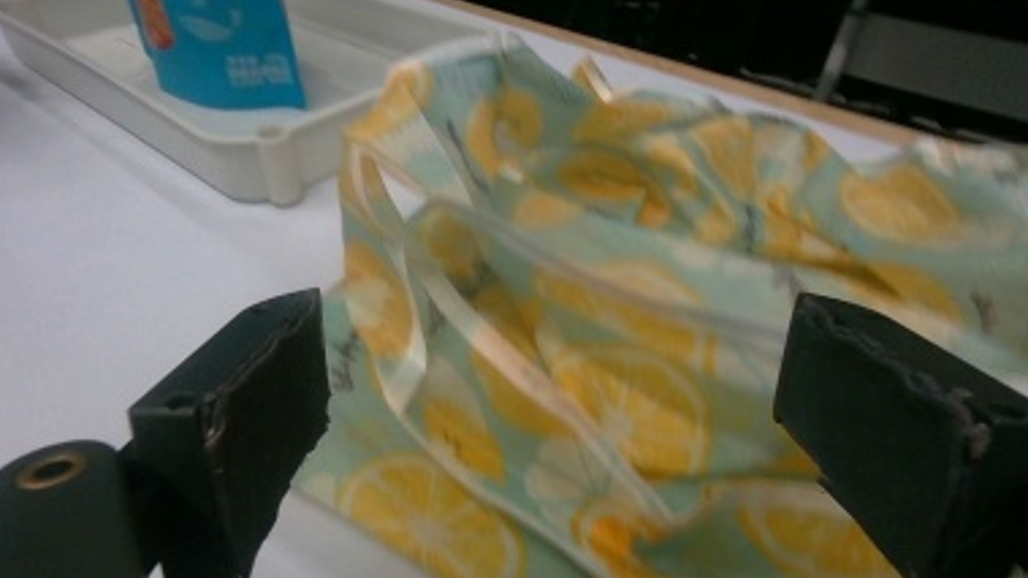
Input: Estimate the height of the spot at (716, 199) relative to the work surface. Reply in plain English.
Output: Its height is 1.4 inches.
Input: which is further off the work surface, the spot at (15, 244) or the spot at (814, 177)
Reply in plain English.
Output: It's the spot at (814, 177).
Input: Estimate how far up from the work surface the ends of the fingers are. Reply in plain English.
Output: The drop is 3.4 inches.
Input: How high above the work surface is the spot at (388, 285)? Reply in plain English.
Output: Its height is 2.3 inches.
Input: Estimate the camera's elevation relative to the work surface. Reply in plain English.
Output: The camera is at 6.5 inches.
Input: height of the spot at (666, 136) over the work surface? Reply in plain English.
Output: Its height is 2.0 inches.
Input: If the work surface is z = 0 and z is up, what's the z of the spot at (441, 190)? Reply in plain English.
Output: Its height is 3.2 inches.
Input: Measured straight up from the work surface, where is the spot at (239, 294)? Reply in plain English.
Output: Its height is 0.0 inches.
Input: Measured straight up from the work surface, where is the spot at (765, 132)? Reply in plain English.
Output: It's 1.7 inches up.
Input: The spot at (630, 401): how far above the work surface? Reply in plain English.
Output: It's 1.3 inches up.
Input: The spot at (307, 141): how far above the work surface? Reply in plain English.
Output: Its height is 1.3 inches.
